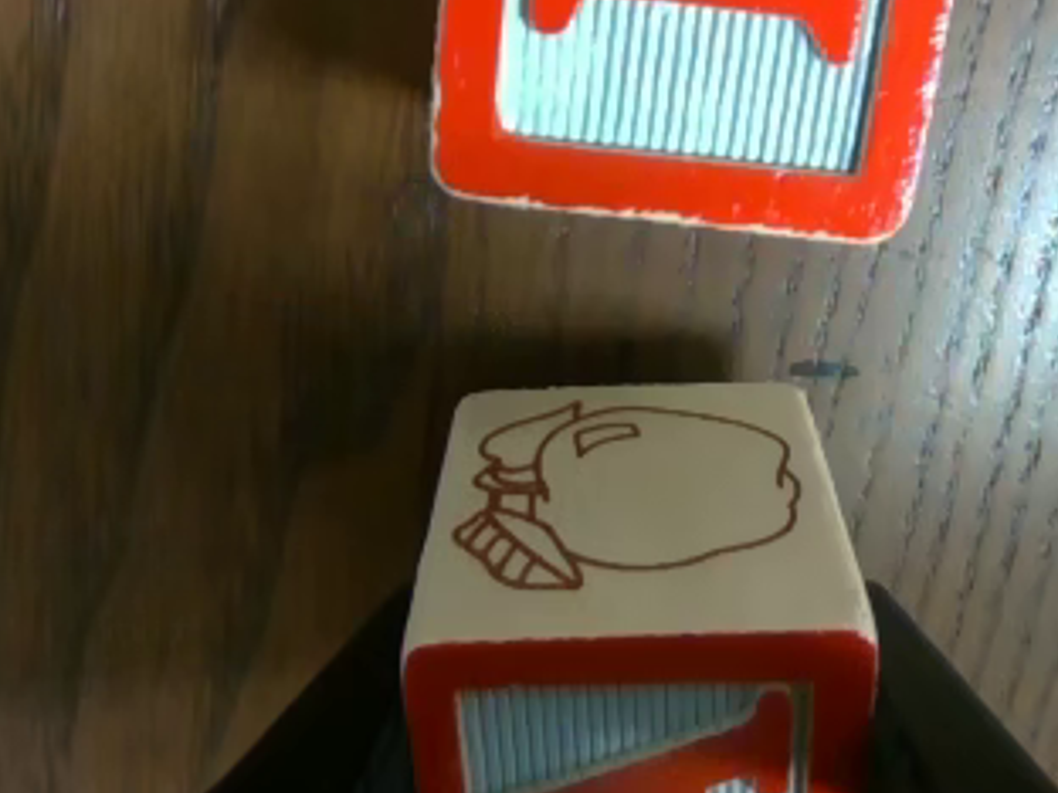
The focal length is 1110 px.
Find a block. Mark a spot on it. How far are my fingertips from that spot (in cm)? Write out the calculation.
Where the fingertips would meet: pixel (620, 641), depth ~ 9.5 cm
Block: pixel (642, 652), depth ~ 6.9 cm
Ahead = object depth - fingertip depth = 6.9 - 9.5 = -2.6 cm
Right of the fingertips ~ 0.2 cm
Down from the fingertips ~ -0.9 cm
Straight-line distance = sqrt(ahead**2 + right**2 + down**2) = sqrt((-2.6)**2 + 0.2**2 + (-0.9)**2) = 2.8 cm
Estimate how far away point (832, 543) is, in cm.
7.6
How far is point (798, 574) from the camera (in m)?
0.073
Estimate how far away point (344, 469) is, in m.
0.104
